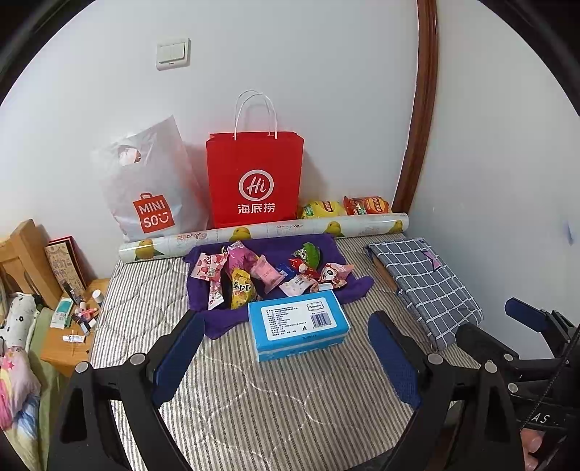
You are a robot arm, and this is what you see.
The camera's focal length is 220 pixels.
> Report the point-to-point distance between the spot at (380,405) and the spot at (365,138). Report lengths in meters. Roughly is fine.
0.73 meters
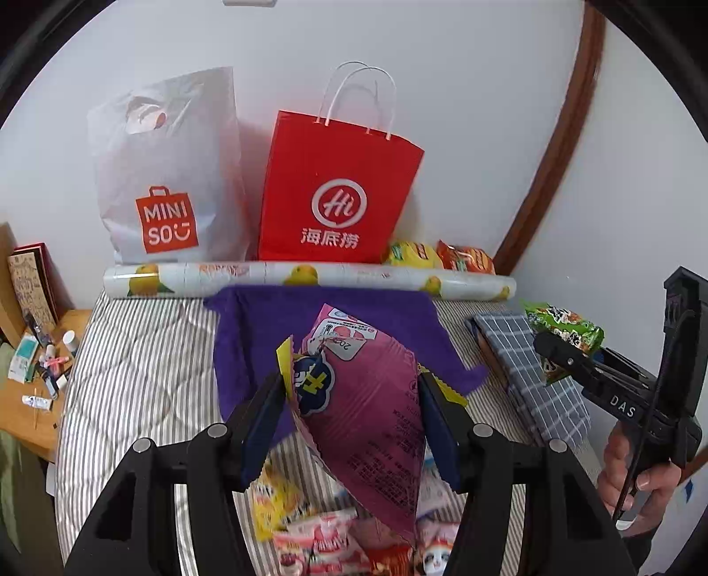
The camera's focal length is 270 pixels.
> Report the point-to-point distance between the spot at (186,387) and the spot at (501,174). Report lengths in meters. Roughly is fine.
0.79 meters
